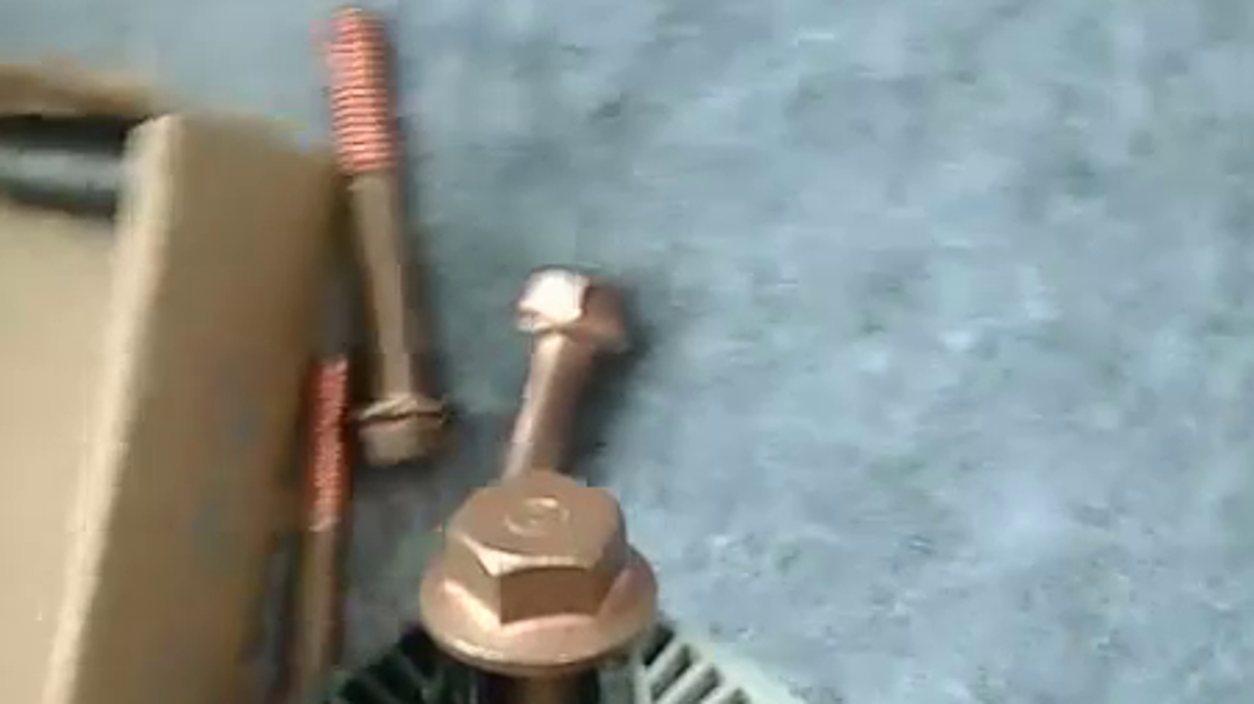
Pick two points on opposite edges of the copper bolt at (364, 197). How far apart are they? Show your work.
True size: about 7.4 cm
Opposite edges: (334, 13), (408, 461)
Size in pixels = sqrt((408 - 334)^2 + (461 - 13)^2) = 454 px
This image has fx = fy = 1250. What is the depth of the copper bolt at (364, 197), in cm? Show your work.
Distance from the camera = focal length * true size / size in pixels = 1250 * 7.4 / 454 = 20.4 cm
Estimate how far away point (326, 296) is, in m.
0.214
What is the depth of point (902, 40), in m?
0.186
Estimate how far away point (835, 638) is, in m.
0.198
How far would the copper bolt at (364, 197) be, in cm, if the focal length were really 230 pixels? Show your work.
Distance from the camera = focal length * true size / size in pixels = 230 * 7.4 / 454 = 3.7 cm
